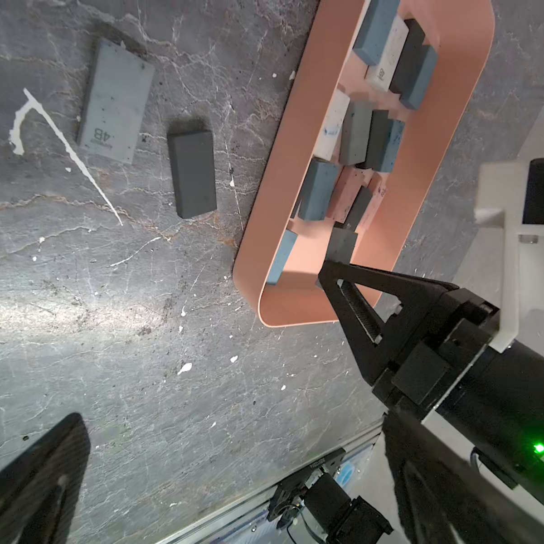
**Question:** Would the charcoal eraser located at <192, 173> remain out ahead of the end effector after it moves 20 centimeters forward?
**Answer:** No

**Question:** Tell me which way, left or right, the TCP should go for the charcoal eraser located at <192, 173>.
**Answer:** Left

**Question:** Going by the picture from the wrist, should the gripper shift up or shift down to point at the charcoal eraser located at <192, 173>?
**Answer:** Up

